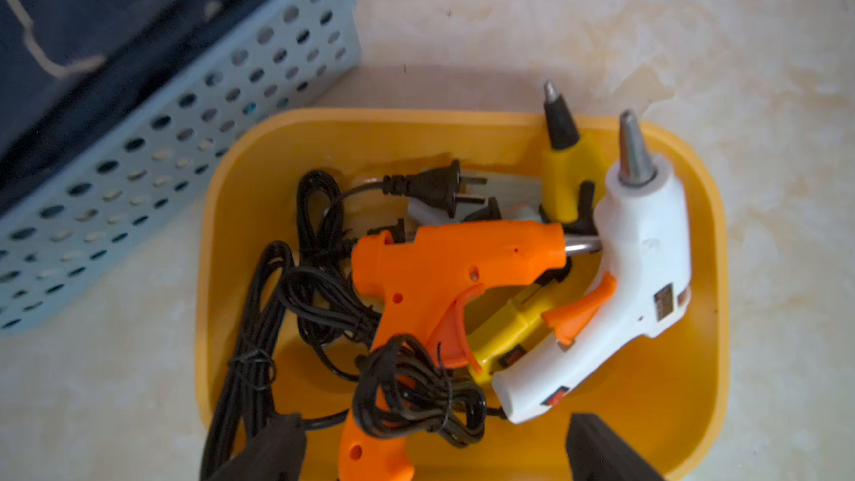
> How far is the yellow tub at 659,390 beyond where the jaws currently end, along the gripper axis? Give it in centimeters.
6.2cm.
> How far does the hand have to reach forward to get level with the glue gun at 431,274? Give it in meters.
0.067m.
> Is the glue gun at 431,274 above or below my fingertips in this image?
Above.
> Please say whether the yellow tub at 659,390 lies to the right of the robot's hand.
Yes.
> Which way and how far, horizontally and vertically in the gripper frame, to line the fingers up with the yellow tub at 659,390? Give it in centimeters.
12.1cm to the right, then 5.7cm down.
